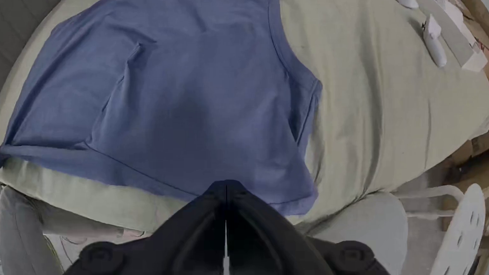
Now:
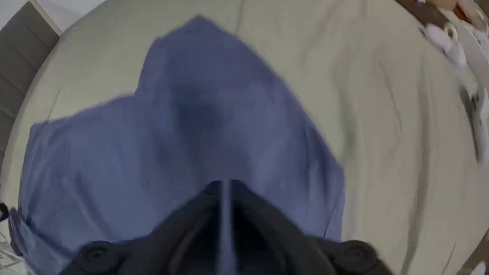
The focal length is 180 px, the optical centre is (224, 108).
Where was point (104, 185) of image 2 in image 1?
[151, 23]
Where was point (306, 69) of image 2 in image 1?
out of view
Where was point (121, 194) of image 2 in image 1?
[165, 22]
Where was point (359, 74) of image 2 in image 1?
out of view
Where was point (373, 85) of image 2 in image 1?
out of view
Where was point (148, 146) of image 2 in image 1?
[186, 1]
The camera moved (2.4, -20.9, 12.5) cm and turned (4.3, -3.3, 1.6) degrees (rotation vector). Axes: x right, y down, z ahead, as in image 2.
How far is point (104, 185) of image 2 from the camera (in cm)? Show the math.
In image 1: (151, 23)
Lens distortion: too large to triangulate
Depth by eye ≈ 16.3 cm
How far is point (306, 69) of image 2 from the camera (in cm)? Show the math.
In image 1: out of view, so can't triangulate
Depth by eye ≈ 18.5 cm
